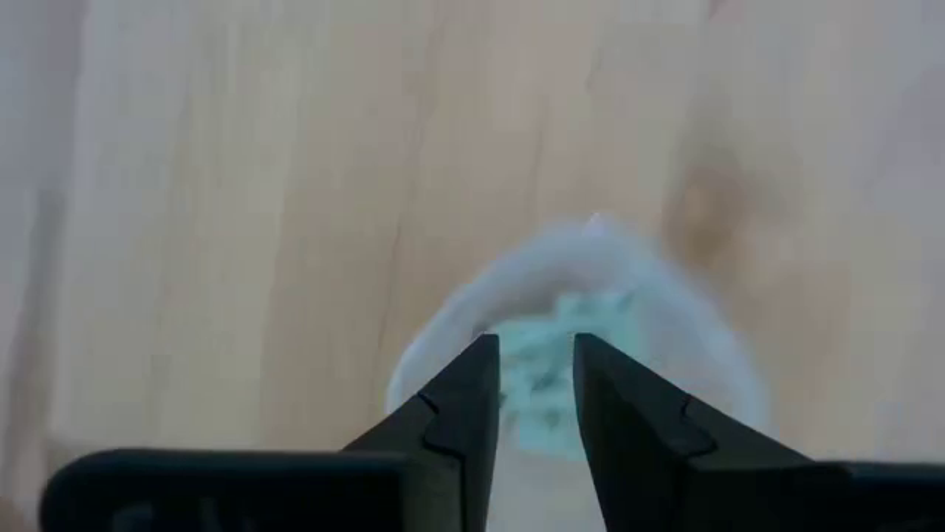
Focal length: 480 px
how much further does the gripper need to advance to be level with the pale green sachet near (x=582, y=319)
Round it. 6 centimeters
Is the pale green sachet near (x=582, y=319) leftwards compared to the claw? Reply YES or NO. NO
